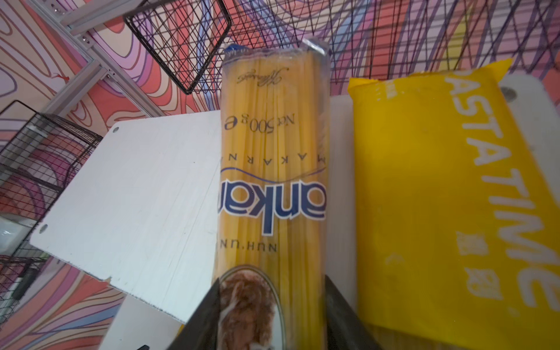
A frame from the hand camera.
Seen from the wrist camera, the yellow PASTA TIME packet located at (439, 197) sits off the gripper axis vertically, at 3.8 centimetres up.
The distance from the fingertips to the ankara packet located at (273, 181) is 4.8 centimetres.
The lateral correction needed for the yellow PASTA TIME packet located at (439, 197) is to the right.
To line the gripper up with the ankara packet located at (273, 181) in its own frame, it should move 0.3 centimetres right and 4.6 centimetres up.
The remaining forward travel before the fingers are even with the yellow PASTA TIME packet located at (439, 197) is 1.4 centimetres.
